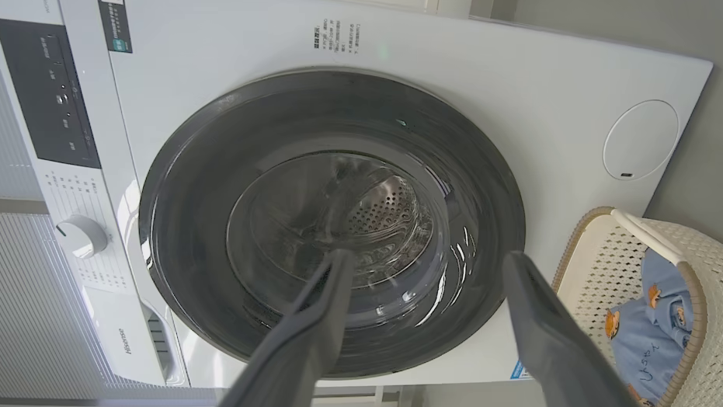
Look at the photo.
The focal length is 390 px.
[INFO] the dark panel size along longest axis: 14.6 centimetres
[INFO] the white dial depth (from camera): 45.1 centimetres
